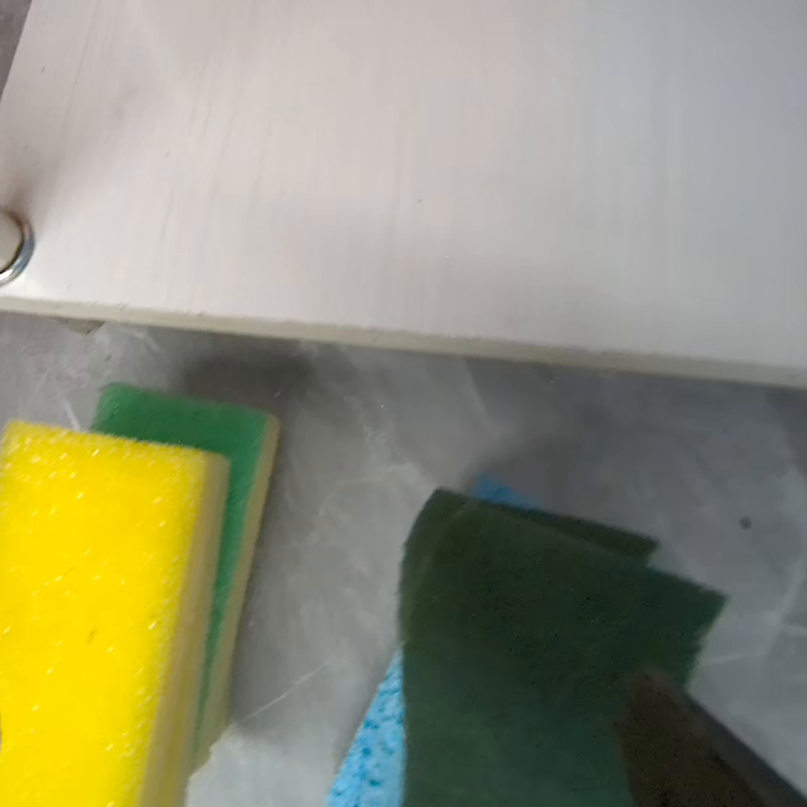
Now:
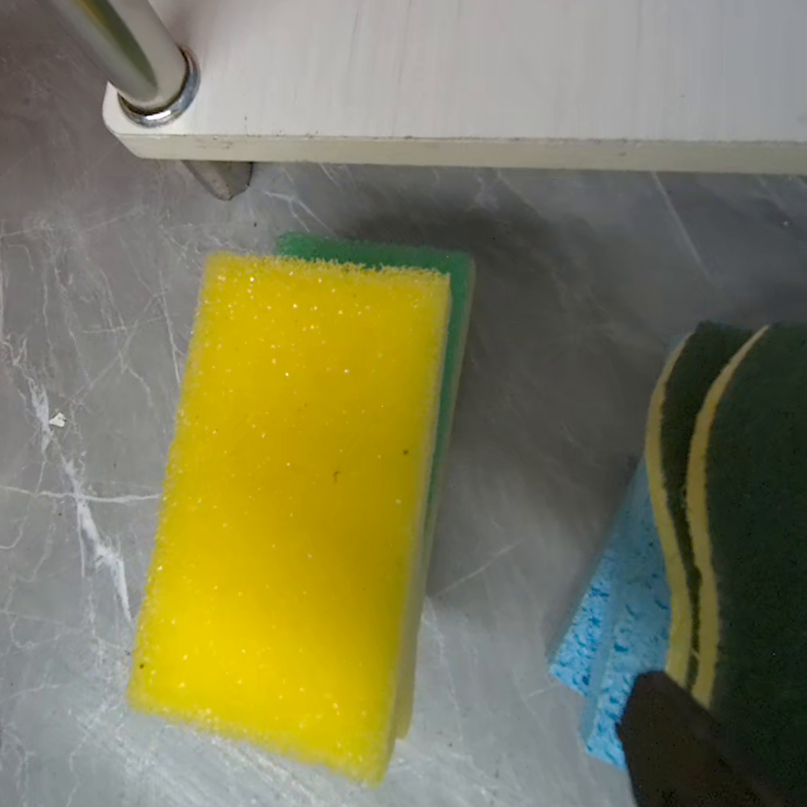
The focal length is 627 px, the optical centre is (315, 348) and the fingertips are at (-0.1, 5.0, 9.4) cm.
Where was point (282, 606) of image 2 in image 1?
[35, 758]
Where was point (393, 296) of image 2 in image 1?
[155, 470]
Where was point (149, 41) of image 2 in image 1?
out of view
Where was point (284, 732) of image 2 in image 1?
out of view
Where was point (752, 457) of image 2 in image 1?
[434, 627]
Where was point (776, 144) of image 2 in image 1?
[490, 341]
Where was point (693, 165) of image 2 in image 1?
[435, 349]
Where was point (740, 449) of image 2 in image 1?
[427, 620]
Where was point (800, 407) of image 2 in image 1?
[471, 584]
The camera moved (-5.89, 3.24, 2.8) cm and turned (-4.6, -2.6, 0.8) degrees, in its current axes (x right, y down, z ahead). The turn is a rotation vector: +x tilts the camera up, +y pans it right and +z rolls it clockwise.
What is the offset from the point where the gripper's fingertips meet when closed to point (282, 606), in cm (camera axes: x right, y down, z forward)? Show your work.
Match in image 1: (35, 758)
Lens distortion: small
With the camera's turn undone = (35, 758) rotated by (4.6, 2.6, -0.8) degrees = (86, 686)
Parallax in x = 86 - 282 = -196 px
Pixels from centre = 86 - 315 = -229 px
Depth = (focal length · move right - pixels from centre · move ahead) / parallax = (627 · (-5.89) - (-229) · 2.8) / (-196) = (-3693.03 - (-641.2)) / (-196) = -3051.83 / (-196) = 15.6 cm
Right of the camera ≈ -0.8 cm
Down from the camera ≈ 6.0 cm
Offset = (right, down, depth) - fingertips = (-0.8, 6.0, 15.6) - (-0.1, 5.0, 9.4) = (-0.7, 1.0, 6.2) cm
Between the fingers? no
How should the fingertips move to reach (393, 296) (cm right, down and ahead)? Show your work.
Match in image 1: (155, 470)
Lens distortion: small
With the camera's turn undone = (155, 470) rotated by (4.6, 2.6, -0.8) degrees = (188, 419)
Parallax in x = 188 - 393 = -205 px
Pixels from centre = 188 - 315 = -127 px
Depth = (focal length · move right - pixels from centre · move ahead) / parallax = (627 · (-5.89) - (-127) · 2.8) / (-205) = (-3693.03 - (-355.6)) / (-205) = -3337.43 / (-205) = 16.3 cm
Right of the camera = (x - centre x) · depth / focal length = (393 - 315) · 16.3 / 627 = 2.0 cm
Down from the camera = (y - centre y) · depth / focal length = (296 - 348) · 16.3 / 627 = -1.4 cm
Offset = (right, down, depth) - fingertips = (2.0, -1.4, 16.3) - (-0.1, 5.0, 9.4) = (2.1, -6.4, 6.9) cm
Between the fingers? no
